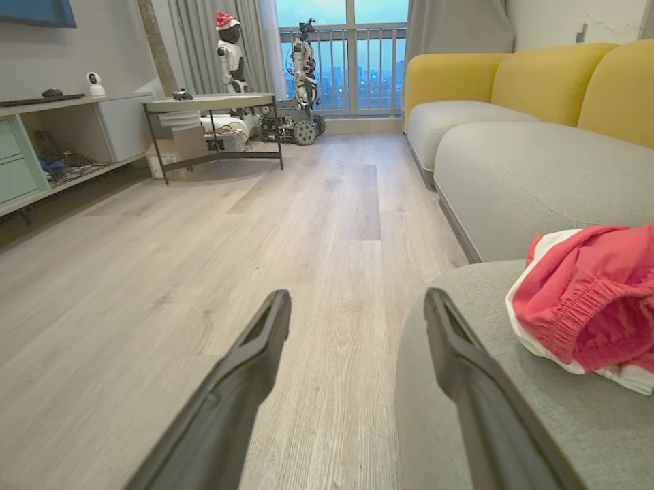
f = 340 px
Which is closest to the camera between the round table at x=211, y=105 and point x=357, y=333? Tell me briefly.
The nearer one is point x=357, y=333.

How much larger is the depth of point x=68, y=229 than that of point x=139, y=444? [m] Tell me briefly.
Approximately 1.01m.

Depth to the grey-green seat at x=618, y=435, please. [m] Tell me briefly.
Estimated at 0.21m.

Depth check: is point x=9, y=143 in front of point x=417, y=166 from the camera's point of view?
yes

Please determine how far apart the grey-green seat at x=618, y=435 and point x=76, y=67 are. [m] Tell me briefly.
Looks like 2.96m.

